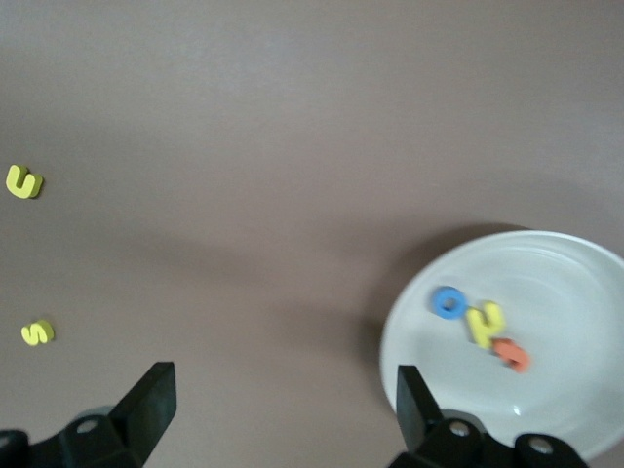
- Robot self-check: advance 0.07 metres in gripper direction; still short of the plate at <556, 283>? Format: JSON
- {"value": true}
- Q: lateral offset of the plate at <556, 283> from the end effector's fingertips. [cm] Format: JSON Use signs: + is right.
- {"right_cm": 19.2}
